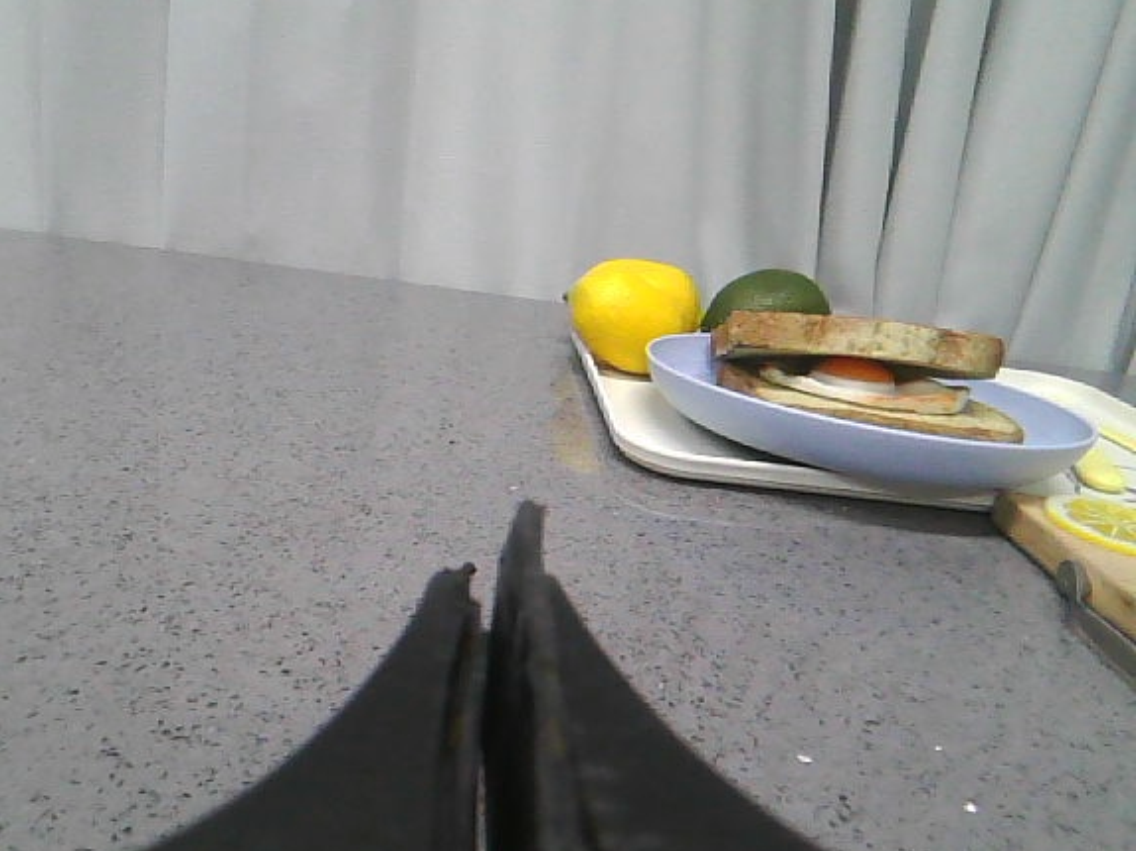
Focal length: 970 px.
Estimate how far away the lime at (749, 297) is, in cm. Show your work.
Real size: about 6.9 cm
Opposite edges: (712, 302), (817, 288)
Size in the image = sqrt((817 - 712)^2 + (302 - 288)^2) = 106 px
Depth = focal length * real size / size in the image = 970 * 6.9 / 106 = 63.1 cm
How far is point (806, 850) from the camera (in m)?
0.065
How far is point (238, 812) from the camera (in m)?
0.066
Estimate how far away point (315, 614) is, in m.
0.304
